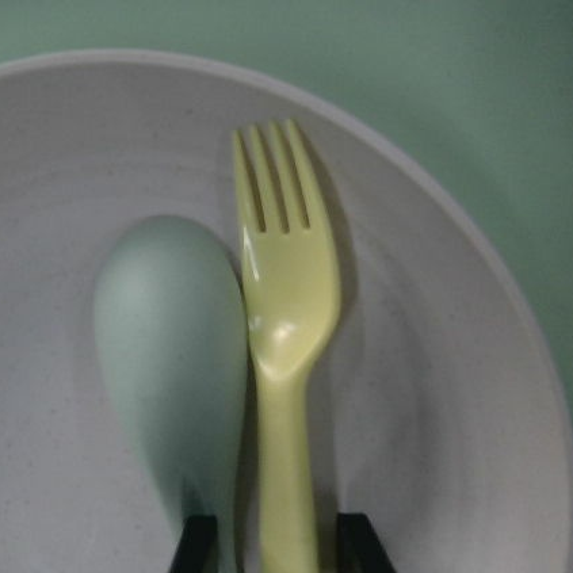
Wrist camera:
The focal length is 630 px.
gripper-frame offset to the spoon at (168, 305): 2.6 centimeters left, then 6.4 centimeters up, then 0.3 centimeters back
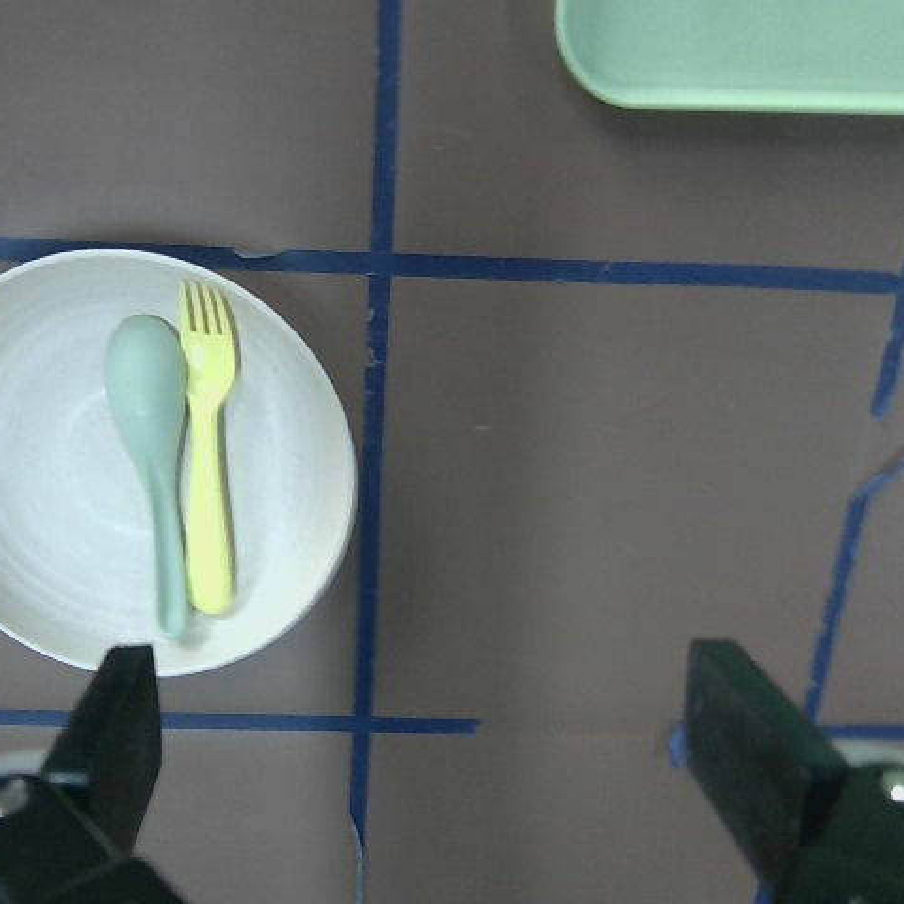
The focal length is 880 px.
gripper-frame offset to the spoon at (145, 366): 10.9 centimeters left, then 2.7 centimeters up, then 23.5 centimeters forward
